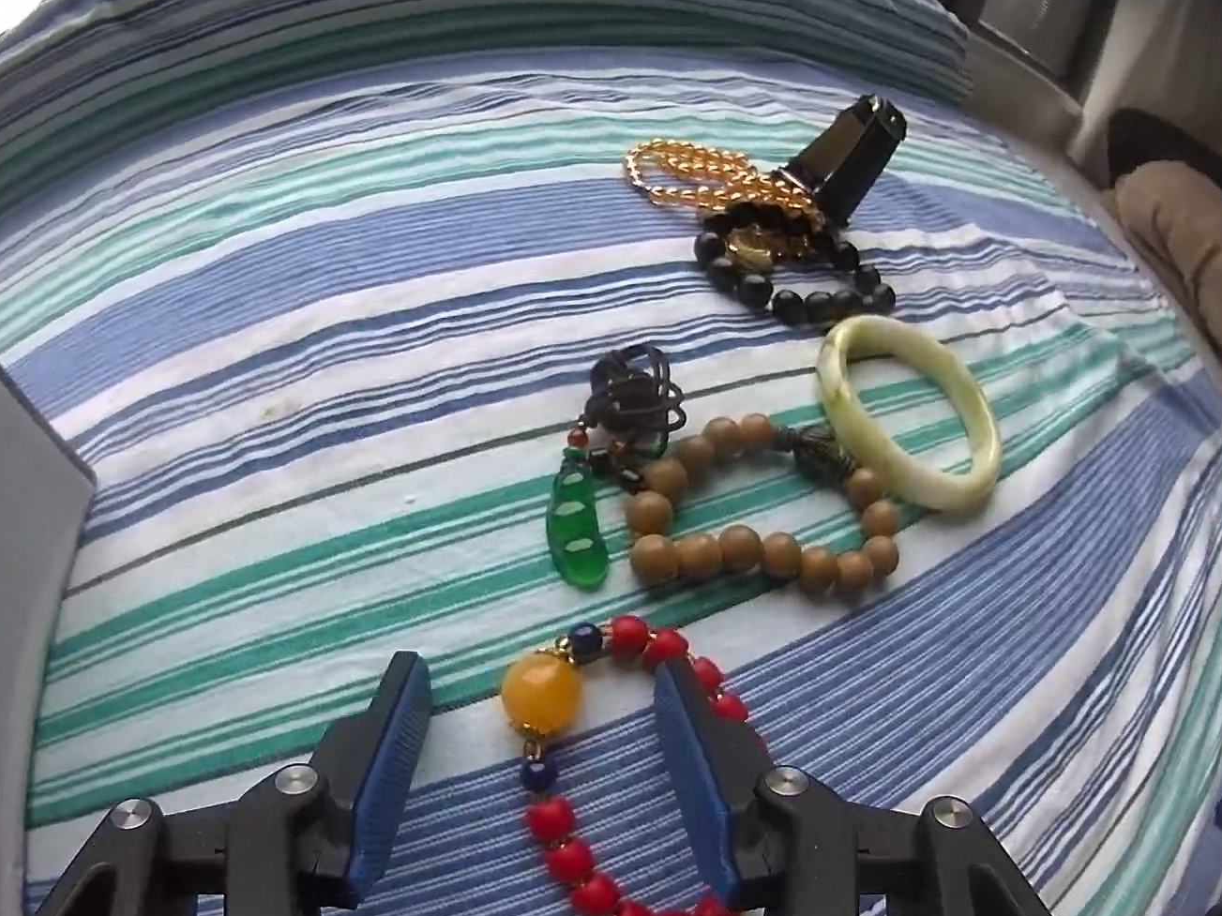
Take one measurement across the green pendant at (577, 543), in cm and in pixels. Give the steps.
Physical size ≈ 3.4 cm
Edges: (563, 458), (585, 590)
Apparent size = √((585 - 563)² + (590 - 458)²) = 134 px
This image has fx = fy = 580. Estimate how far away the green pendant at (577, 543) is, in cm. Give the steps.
Distance = focal length · physical size / apparent size = 580 · 3.4 / 134 = 14.7 cm
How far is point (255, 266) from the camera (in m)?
0.183
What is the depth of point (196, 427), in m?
0.149
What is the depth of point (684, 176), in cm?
22.2
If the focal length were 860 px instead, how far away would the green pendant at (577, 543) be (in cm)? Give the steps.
Distance = focal length · physical size / apparent size = 860 · 3.4 / 134 = 21.8 cm
